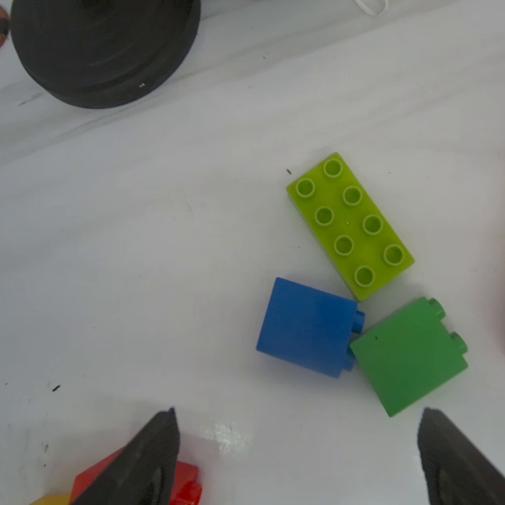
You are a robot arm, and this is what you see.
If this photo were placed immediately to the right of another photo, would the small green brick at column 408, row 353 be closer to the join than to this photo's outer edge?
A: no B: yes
A
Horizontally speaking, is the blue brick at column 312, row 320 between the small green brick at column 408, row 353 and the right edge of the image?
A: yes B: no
B
